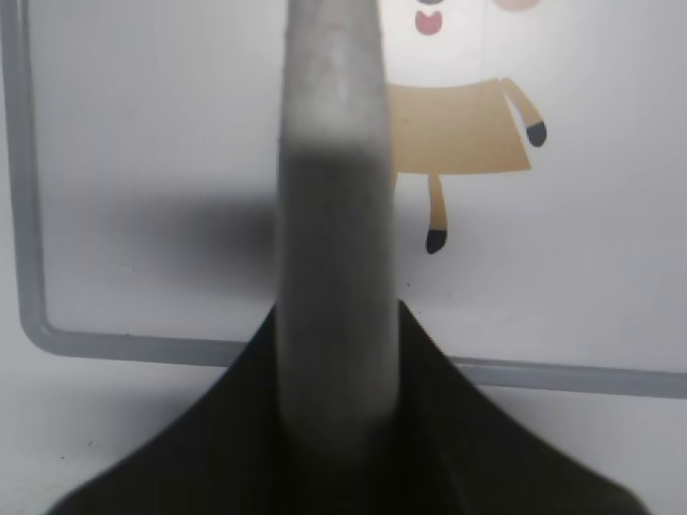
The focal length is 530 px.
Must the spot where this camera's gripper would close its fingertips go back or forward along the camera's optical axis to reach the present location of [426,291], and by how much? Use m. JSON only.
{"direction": "forward", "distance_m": 0.025}

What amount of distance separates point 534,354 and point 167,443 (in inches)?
4.28

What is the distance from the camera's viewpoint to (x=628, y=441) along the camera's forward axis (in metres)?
0.155

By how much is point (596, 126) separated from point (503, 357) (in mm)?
66

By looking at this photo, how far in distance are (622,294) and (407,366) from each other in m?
0.081

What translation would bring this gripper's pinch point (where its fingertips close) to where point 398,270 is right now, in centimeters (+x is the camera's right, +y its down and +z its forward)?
(1.6, -1.6, 2.4)

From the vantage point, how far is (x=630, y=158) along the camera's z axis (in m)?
0.134

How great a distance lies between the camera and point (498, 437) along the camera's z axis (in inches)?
2.78

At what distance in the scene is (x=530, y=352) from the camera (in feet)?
0.484

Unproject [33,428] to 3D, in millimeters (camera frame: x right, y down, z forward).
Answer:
(-101, 62, 172)

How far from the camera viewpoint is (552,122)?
134mm

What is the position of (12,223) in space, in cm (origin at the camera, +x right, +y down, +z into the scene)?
(-9.9, -0.4, 15.7)

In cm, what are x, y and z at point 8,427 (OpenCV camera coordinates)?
(-11.0, 6.2, 17.3)

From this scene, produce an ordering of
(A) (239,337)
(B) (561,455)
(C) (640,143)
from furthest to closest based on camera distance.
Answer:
(A) (239,337), (C) (640,143), (B) (561,455)

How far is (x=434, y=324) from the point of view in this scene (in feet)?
0.485

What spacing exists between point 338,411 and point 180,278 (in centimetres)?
9.4

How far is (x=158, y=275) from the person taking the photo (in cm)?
15.2

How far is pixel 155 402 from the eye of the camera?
16.7 cm

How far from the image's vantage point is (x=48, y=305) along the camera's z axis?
15.7cm

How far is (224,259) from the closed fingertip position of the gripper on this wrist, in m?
0.048

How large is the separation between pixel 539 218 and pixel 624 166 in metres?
0.024

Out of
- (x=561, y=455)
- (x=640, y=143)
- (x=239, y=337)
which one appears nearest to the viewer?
(x=561, y=455)

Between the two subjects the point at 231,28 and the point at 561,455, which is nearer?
the point at 561,455

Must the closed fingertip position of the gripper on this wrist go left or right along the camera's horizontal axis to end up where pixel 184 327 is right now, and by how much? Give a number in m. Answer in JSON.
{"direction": "left", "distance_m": 0.046}

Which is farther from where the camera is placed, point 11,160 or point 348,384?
point 11,160

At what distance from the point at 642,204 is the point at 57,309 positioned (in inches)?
6.51

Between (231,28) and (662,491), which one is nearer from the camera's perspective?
(231,28)
